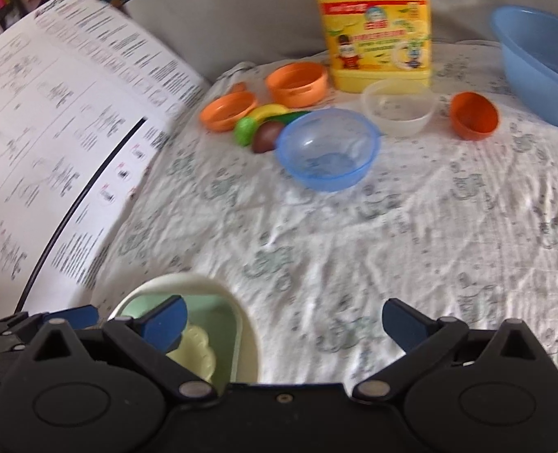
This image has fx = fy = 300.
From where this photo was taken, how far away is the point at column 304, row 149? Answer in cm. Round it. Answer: 34 centimetres
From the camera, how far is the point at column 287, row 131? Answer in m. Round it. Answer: 0.32 metres
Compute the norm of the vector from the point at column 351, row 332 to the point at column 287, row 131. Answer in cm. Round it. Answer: 21 centimetres
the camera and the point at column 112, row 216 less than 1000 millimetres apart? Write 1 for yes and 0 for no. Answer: 1
